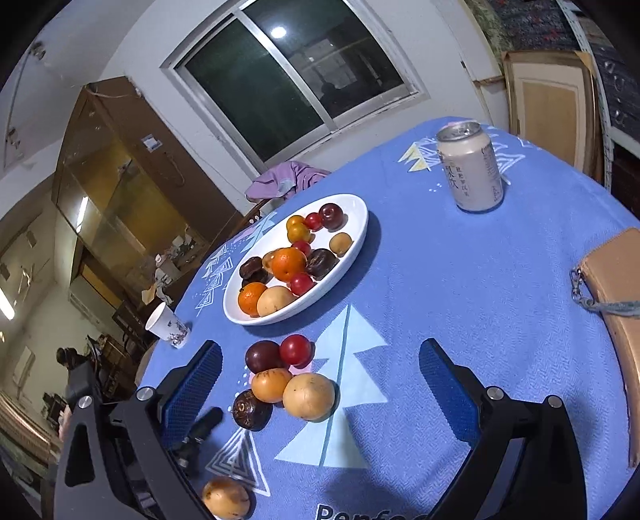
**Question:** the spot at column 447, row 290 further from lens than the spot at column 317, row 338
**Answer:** no

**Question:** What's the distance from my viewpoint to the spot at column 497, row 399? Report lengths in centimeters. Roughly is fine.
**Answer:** around 6cm

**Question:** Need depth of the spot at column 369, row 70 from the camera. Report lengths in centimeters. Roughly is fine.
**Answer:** around 109cm

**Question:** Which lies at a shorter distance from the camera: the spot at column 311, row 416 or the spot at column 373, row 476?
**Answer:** the spot at column 373, row 476

